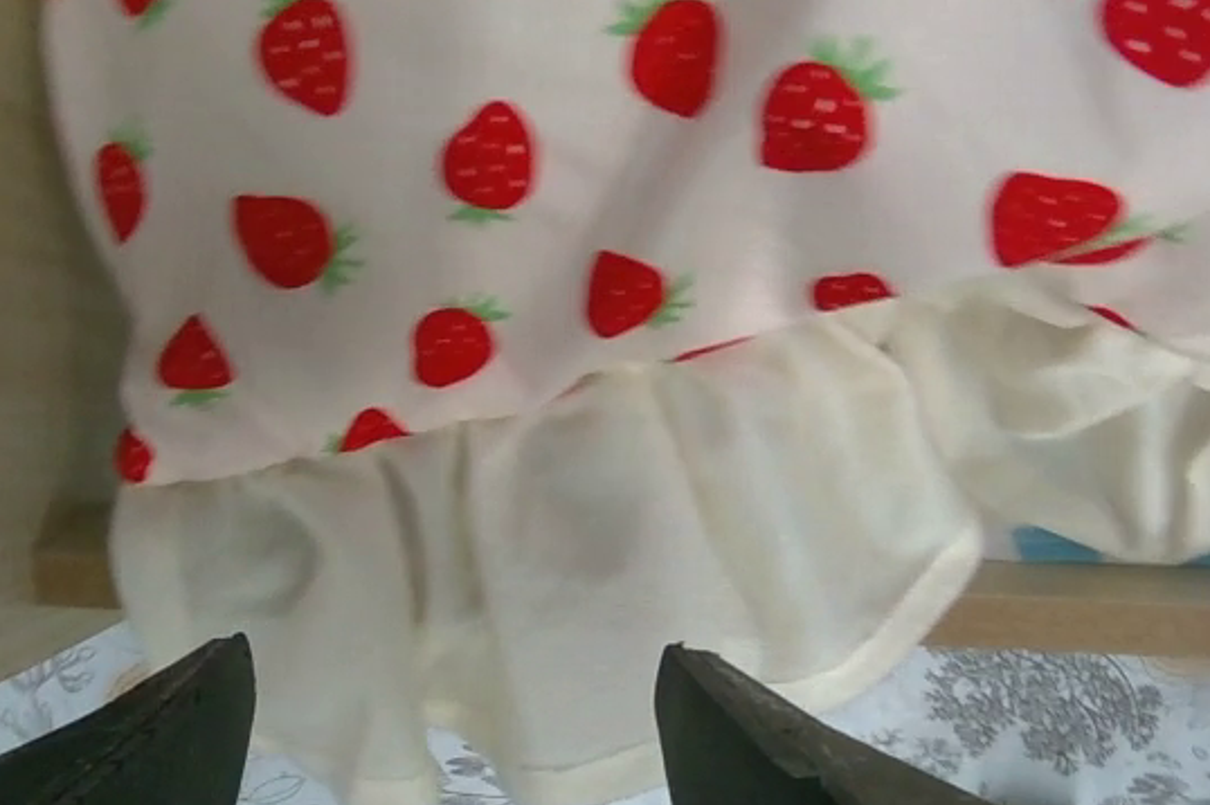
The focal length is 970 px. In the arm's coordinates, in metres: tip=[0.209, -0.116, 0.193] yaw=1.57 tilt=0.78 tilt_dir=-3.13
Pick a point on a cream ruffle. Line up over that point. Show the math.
Cream ruffle: pixel (732, 504)
Spot straight below the gripper: (458, 624)
Error right in the picture ~ 0.051 m
Error up in the picture ~ 0.024 m
Picture right, in the arm's axes = (cos(yaw), sin(yaw)) = (cos(1.57), sin(1.57)) = (0.001, 1.000)
Picture up, in the arm's axes = (-sin(yaw), cos(yaw)) = (-1.000, 0.001)
Move = error right * picture right + error up * picture up = 0.051 * (0.001, 1.000) + 0.024 * (-1.000, 0.001) = (-0.024, 0.051) m
Target = tip + move = (0.209, -0.116) + (-0.024, 0.051) = (0.185, -0.065) m
Length of the move = sqrt((-0.024)**2 + 0.051**2) = 0.056 m
Already lined up (within 0.02 m)? 0.056 >= 0.02, so no
